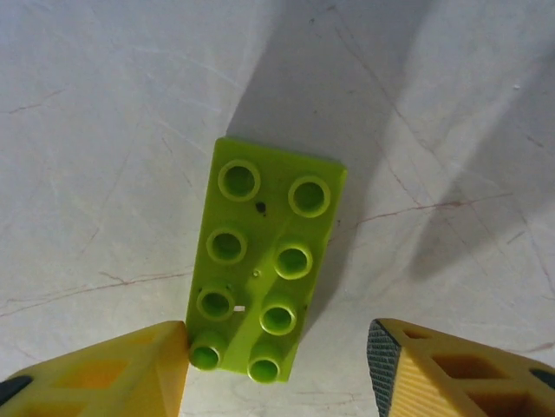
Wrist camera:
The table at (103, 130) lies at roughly 8.9 cm from the camera.
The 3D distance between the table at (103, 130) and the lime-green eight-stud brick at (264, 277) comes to 5.7 cm.
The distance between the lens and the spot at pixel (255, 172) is 7.7 cm.
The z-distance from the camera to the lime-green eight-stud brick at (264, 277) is 8.6 cm.
